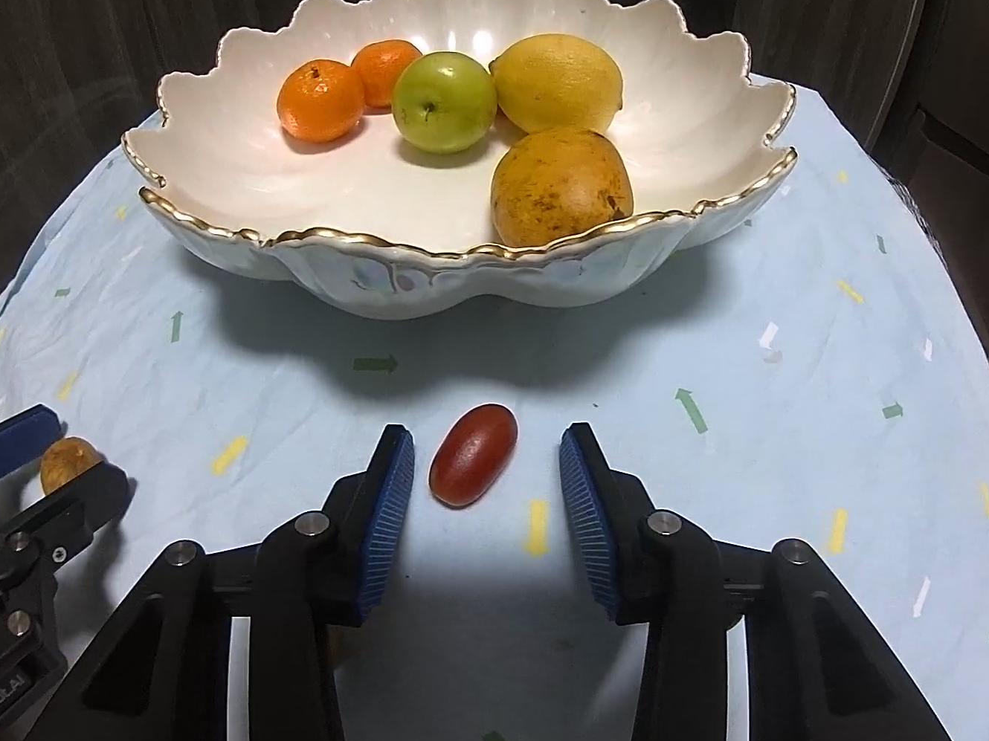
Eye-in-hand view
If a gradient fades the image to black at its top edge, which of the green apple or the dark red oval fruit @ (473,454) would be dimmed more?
The green apple
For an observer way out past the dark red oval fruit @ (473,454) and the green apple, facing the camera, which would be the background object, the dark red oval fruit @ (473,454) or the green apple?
The dark red oval fruit
